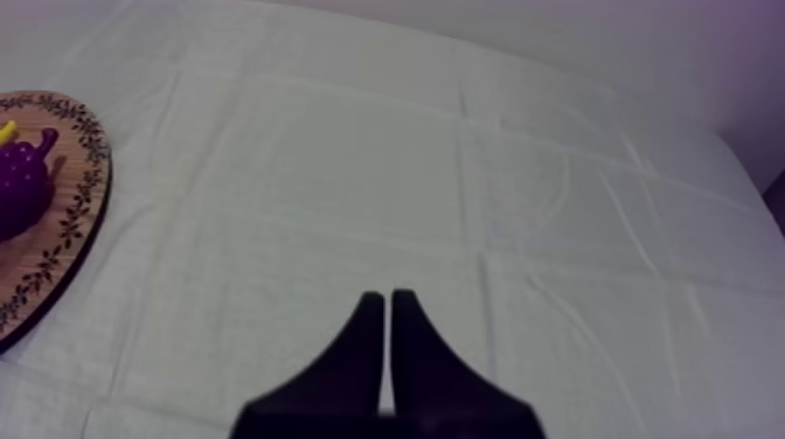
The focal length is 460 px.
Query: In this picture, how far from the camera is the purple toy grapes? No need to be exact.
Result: 0.25 metres
